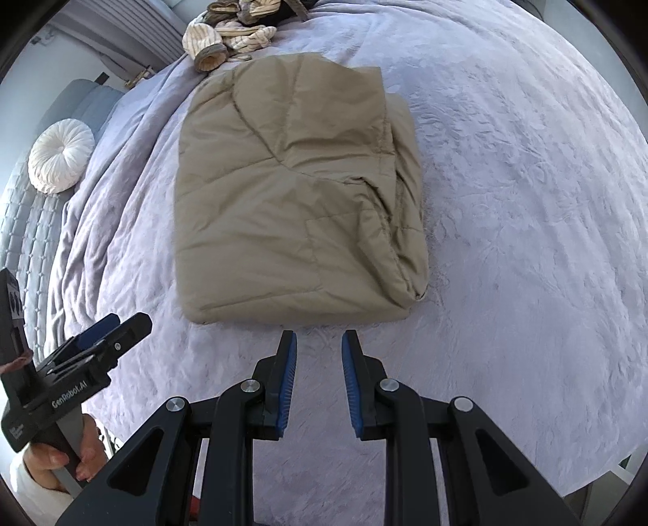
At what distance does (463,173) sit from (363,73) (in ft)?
0.494

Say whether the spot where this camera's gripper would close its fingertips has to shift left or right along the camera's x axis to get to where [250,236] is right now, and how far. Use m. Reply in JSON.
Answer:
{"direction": "left", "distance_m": 0.055}

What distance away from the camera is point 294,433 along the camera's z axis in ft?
0.794

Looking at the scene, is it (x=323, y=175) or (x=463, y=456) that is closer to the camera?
(x=463, y=456)

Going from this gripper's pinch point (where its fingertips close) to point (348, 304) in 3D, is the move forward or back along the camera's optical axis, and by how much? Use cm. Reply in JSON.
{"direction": "forward", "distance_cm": 4.8}

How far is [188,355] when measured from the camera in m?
0.315

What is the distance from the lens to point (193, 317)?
21.9 centimetres

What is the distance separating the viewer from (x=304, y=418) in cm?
24.3

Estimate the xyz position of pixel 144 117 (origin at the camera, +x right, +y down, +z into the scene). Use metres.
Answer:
(-0.526, -0.486, 0.502)

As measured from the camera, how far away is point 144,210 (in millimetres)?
486

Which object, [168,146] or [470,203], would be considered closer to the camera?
[470,203]

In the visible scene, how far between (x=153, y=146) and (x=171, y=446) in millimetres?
780

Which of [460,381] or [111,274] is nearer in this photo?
[460,381]

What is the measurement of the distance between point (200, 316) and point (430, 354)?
22.0cm

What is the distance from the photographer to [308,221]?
181 mm

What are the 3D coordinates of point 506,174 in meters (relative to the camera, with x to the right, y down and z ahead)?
(0.212, -0.115, 0.202)

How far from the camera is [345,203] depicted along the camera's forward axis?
17.0 centimetres

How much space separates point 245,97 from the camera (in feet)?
0.647

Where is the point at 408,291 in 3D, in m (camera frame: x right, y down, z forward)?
(0.066, 0.011, 0.172)

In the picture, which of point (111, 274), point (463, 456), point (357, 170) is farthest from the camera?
point (111, 274)

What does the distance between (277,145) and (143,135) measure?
2.048 feet

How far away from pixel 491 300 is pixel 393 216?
128 mm

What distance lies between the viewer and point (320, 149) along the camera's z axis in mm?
188

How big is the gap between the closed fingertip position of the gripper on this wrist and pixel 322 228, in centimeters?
8.8

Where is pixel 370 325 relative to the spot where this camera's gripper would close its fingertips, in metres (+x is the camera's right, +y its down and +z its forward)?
(0.051, 0.011, 0.109)

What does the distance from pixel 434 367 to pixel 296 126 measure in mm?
251

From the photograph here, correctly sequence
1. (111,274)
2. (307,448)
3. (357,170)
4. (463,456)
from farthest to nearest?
(111,274), (307,448), (357,170), (463,456)
